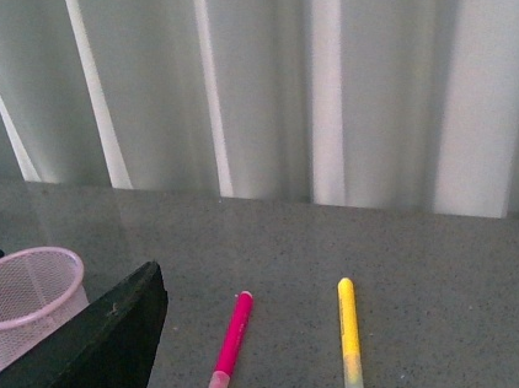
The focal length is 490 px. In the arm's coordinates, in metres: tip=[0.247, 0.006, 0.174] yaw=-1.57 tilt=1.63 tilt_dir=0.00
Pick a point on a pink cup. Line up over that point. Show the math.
Pink cup: pixel (17, 300)
Spot straight below the gripper: below the picture
Gap right in the picture: about -0.265 m
Gap up in the picture: about 0.234 m
Picture right, in the arm's axes = (cos(yaw), sin(yaw)) = (cos(-1.57), sin(-1.57)) = (0.001, -1.000)
Picture up, in the arm's axes = (-sin(yaw), cos(yaw)) = (1.000, 0.001)
Move = gap right * picture right + gap up * picture up = -0.265 * (0.001, -1.000) + 0.234 * (1.000, 0.001) = (0.234, 0.265) m
Goal = tip + move = (0.247, 0.006) + (0.234, 0.265) = (0.481, 0.271) m
Distance to move = sqrt(0.234^2 + 0.265^2) = 0.354 m
Lined up already (within 0.02 m)? 0.354 >= 0.02, so no
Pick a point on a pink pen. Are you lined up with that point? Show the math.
Pink pen: pixel (230, 353)
Spot straight below the gripper: below the picture
Gap right in the picture: about -0.092 m
Gap up in the picture: about 0.233 m
Picture right, in the arm's axes = (cos(yaw), sin(yaw)) = (cos(-1.57), sin(-1.57)) = (0.001, -1.000)
Picture up, in the arm's axes = (-sin(yaw), cos(yaw)) = (1.000, 0.001)
Move = gap right * picture right + gap up * picture up = -0.092 * (0.001, -1.000) + 0.233 * (1.000, 0.001) = (0.233, 0.092) m
Goal = tip + move = (0.247, 0.006) + (0.233, 0.092) = (0.480, 0.098) m
Distance to move = sqrt(0.233^2 + 0.092^2) = 0.251 m
Lined up (within 0.02 m)? 0.251 >= 0.02, so no
